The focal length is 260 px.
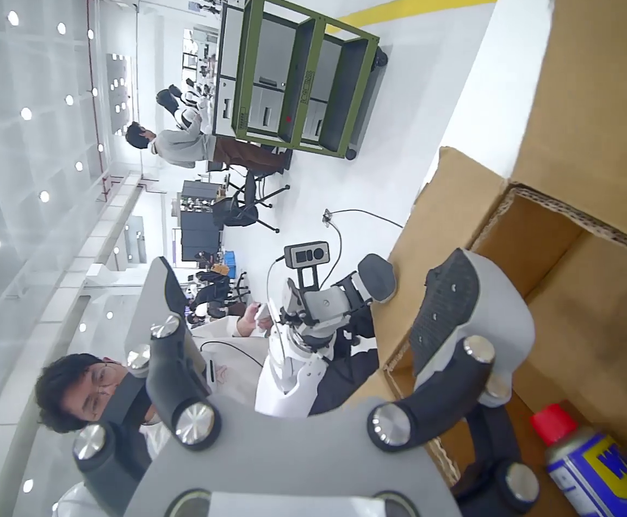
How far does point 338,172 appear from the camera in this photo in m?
1.876

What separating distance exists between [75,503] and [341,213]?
1770 millimetres

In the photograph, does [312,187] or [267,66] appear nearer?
[267,66]

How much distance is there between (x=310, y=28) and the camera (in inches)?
46.46

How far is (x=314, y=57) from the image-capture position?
1201 mm

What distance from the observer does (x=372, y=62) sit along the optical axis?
1308 millimetres

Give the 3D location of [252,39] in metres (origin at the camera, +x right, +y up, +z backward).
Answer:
(-0.291, 1.026, -1.122)

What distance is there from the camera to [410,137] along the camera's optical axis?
126.1 centimetres

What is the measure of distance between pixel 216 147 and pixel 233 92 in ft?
3.668

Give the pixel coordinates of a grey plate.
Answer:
[293, 458]

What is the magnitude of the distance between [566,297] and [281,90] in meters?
1.761

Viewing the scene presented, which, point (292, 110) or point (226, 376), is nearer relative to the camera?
point (226, 376)

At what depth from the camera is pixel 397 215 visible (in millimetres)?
1383

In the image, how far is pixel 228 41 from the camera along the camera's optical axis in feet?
4.468

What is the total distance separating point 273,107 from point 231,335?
142.7 centimetres

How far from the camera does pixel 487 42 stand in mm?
308

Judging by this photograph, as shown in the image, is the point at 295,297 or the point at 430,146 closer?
the point at 295,297

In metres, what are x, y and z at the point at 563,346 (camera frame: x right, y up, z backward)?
(0.265, -0.094, -0.269)
